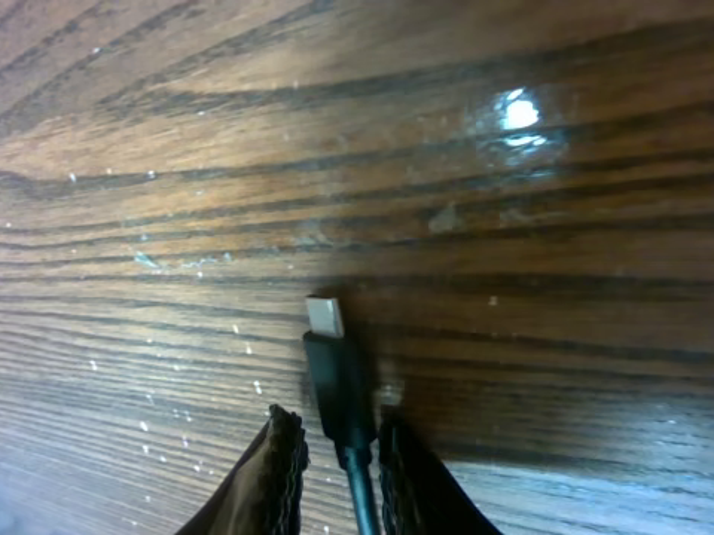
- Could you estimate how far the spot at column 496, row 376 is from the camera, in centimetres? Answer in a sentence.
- The scene depth at the spot at column 496, row 376 is 8 cm.
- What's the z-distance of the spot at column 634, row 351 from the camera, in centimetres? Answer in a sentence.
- In this image, the depth of the spot at column 634, row 351 is roughly 7 cm.
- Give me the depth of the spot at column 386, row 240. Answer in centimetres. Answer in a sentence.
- The depth of the spot at column 386, row 240 is 8 cm.
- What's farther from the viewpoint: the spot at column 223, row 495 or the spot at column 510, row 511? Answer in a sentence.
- Given the spot at column 223, row 495 and the spot at column 510, row 511, the farther one from the lens is the spot at column 510, row 511.
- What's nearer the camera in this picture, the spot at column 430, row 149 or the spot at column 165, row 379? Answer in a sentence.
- Checking the spot at column 430, row 149 against the spot at column 165, row 379, the one with less depth is the spot at column 430, row 149.
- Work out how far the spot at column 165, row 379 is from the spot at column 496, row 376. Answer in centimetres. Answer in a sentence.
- The distance of the spot at column 165, row 379 from the spot at column 496, row 376 is about 9 cm.
